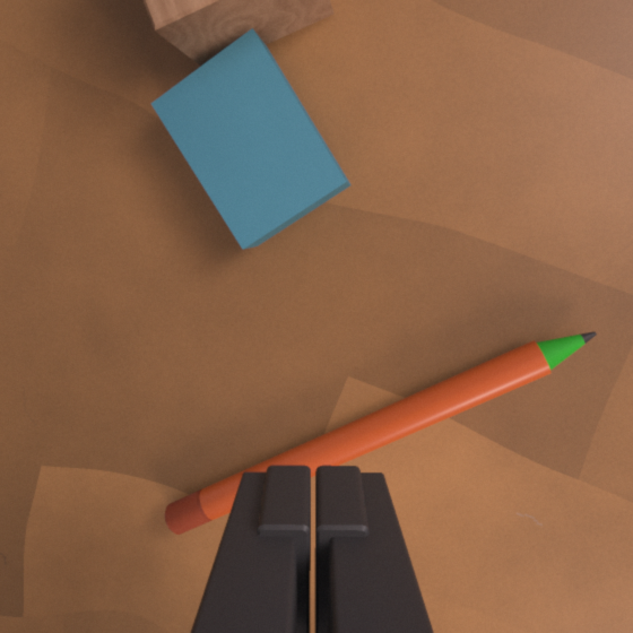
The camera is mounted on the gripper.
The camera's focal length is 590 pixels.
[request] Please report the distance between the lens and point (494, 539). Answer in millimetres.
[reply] 165 mm
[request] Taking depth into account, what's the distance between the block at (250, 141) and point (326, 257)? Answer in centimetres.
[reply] 3.6 cm
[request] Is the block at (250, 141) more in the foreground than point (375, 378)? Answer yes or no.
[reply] Yes
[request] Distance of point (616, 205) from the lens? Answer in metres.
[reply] 0.146 m
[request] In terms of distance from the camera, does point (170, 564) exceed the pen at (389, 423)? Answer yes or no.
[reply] Yes
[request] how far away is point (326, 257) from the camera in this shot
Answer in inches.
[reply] 6.2 in
